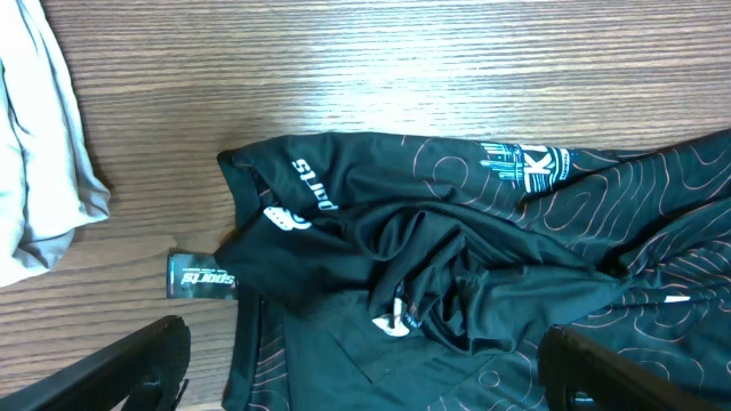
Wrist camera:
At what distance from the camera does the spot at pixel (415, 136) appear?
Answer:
Its depth is about 0.243 meters.
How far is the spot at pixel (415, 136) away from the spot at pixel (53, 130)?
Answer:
Looks like 0.202 meters.
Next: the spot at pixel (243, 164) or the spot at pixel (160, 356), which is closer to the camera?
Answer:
The spot at pixel (160, 356) is the nearer one.
